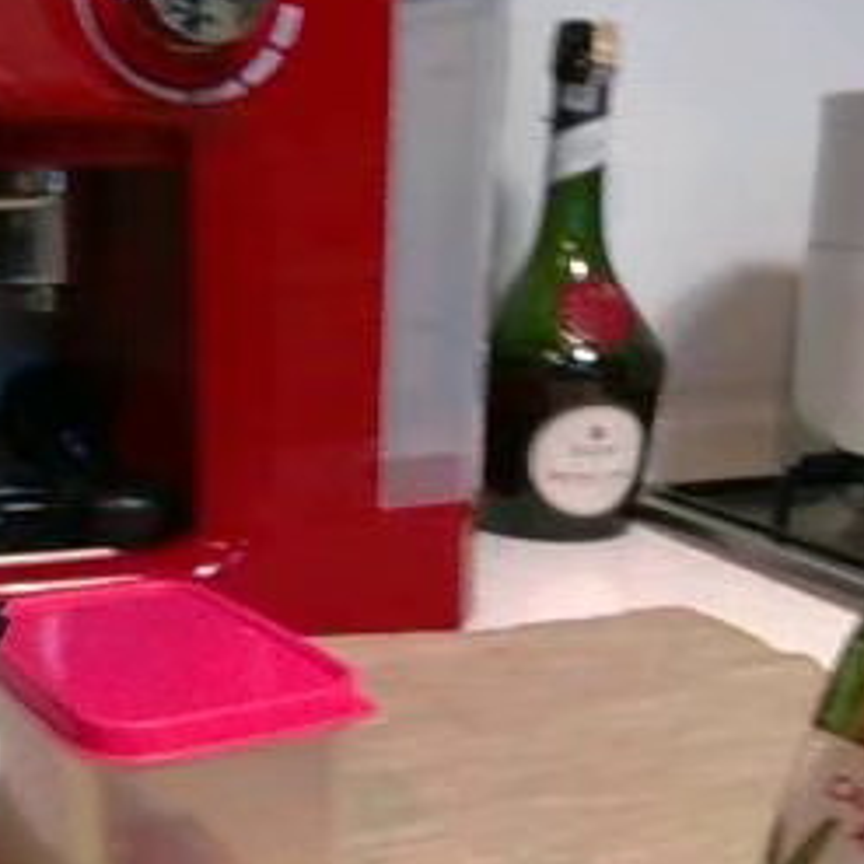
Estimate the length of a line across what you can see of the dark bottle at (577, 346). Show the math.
Real span ≈ 23.6 cm
Opposite edges: (565, 536), (598, 22)
Apparent span = √((598 - 565)² + (536 - 22)²) = 515 px
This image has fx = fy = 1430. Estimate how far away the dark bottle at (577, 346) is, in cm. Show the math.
Distance = focal length × real span / apparent span = 1430 × 23.6 / 515 = 65.5 cm
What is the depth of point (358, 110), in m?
0.48
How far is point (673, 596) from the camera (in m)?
0.60
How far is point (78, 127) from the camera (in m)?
0.46
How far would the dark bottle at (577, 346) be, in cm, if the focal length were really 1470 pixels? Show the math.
Distance = focal length × real span / apparent span = 1470 × 23.6 / 515 = 67.4 cm
